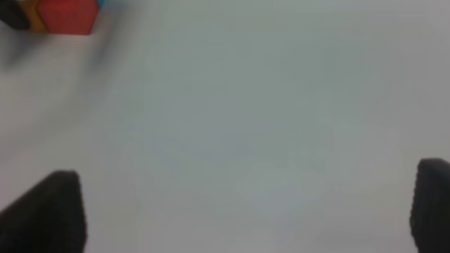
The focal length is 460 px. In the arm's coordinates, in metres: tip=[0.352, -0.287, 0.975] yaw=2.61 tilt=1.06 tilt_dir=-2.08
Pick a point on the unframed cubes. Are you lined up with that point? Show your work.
Unframed cubes: pixel (69, 6)
Spot straight below the gripper: below the image
Offset right in the image ≈ -0.160 m
Offset up in the image ≈ 0.277 m
Image right, in the arm's axes = (cos(yaw), sin(yaw)) = (cos(2.61), sin(2.61)) = (-0.862, 0.507)
Image up, in the arm's axes = (-sin(yaw), cos(yaw)) = (-0.507, -0.862)
Move = offset right × image right + offset up × image up = -0.160 × (-0.862, 0.507) + 0.277 × (-0.507, -0.862) = (-0.003, -0.320) m
Goal = tip + move = (0.352, -0.287) + (-0.003, -0.320) = (0.349, -0.607) m
Length of the move = √((-0.003)² + (-0.320)²) = 0.320 m
Lined up (within 0.02 m)? 0.320 ≥ 0.02, so no
